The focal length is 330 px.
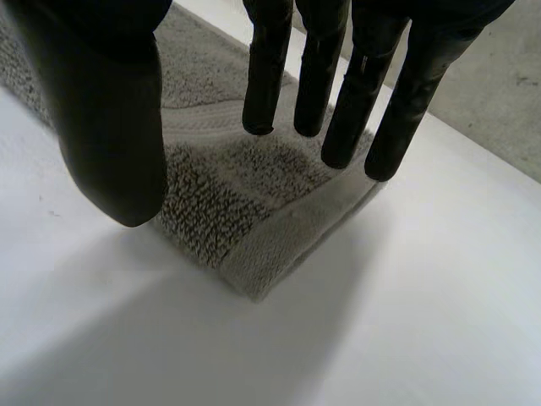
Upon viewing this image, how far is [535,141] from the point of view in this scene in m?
0.507

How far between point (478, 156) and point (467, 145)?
0.039 meters

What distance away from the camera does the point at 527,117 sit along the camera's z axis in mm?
504

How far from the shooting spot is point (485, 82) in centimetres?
51.8

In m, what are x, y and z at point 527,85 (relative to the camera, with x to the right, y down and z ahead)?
(0.387, -0.172, 0.492)

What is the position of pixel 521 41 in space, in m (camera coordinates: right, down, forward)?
(0.369, -0.232, 0.481)

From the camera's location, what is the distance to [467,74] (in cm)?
52.7

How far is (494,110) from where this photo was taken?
1.716ft

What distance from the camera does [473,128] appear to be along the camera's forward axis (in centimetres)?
54.6

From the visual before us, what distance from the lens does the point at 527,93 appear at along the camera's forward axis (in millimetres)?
495

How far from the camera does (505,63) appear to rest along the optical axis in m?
0.499

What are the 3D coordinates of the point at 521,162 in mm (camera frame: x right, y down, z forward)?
(404, -60, 526)

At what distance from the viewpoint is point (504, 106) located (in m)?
0.515
